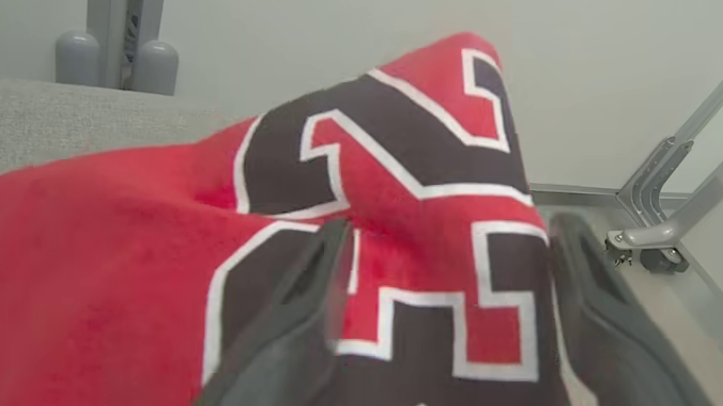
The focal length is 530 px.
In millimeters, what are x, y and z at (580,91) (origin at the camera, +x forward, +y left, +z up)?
(784, -343, 177)

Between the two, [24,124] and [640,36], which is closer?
[24,124]

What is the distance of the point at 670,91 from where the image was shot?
2.751 ft

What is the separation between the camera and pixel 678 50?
773 mm

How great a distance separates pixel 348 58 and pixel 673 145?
2.202 feet

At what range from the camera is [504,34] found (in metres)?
0.671

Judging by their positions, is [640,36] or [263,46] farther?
[640,36]

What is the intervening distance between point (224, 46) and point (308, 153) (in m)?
0.521

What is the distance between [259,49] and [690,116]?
782 mm

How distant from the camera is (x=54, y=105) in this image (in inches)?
11.87

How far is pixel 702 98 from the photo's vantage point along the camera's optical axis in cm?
87.8

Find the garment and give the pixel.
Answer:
(26, 312)

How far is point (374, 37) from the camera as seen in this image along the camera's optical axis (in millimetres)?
633

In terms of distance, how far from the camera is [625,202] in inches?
39.55

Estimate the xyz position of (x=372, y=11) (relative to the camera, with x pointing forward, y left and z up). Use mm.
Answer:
(607, -13, 223)

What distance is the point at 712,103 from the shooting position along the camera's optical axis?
2.790 feet

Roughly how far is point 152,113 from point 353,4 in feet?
1.112
